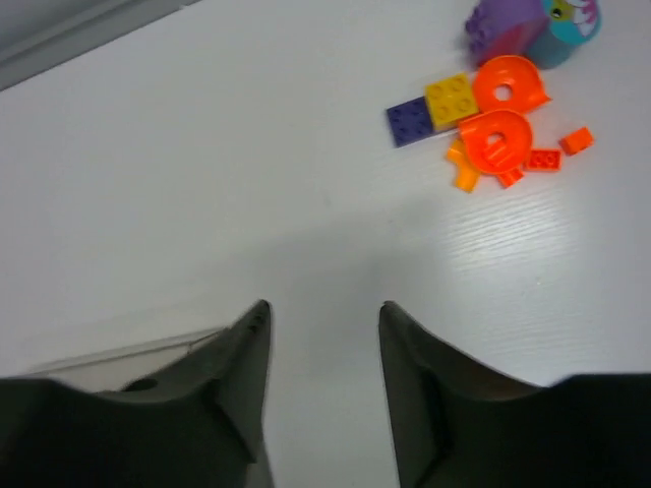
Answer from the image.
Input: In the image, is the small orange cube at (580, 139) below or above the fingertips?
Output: In the image, the small orange cube at (580, 139) is above the fingertips.
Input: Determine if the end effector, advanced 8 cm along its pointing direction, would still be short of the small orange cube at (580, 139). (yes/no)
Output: yes
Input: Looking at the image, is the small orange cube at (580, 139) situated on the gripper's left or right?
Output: It's right for the small orange cube at (580, 139).
